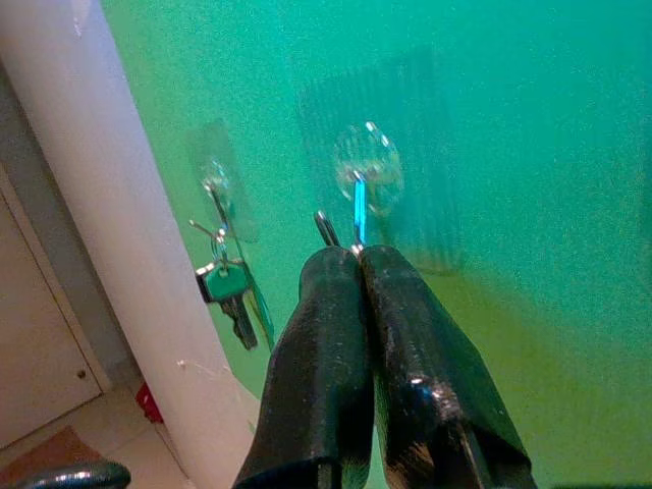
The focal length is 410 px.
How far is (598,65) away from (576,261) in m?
0.036

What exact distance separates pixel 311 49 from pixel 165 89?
0.120 m

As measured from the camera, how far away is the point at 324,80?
11.6cm

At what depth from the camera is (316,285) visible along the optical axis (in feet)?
0.260

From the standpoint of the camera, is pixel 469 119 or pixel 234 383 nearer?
pixel 469 119

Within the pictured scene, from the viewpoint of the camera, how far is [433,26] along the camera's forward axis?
0.282 ft

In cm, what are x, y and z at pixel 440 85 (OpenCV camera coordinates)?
(2.5, -3.4, 9.0)

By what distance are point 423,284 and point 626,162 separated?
0.042 metres

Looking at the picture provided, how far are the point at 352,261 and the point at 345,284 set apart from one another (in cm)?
1.6

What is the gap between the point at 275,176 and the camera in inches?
6.08

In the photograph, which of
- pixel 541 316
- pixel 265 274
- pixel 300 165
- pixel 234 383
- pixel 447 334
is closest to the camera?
pixel 447 334

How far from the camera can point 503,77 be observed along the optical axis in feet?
0.260

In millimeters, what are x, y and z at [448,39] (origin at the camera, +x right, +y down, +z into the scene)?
(25, -41, 85)

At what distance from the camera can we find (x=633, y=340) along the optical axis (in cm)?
7.9

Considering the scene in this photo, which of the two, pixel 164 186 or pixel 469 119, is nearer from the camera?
pixel 469 119

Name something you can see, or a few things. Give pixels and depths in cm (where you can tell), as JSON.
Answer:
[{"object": "key ring", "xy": [225, 278]}, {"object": "hook", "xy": [368, 177], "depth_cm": 11.7}]

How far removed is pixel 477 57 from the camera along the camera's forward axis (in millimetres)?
82

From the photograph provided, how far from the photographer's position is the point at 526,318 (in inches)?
3.72
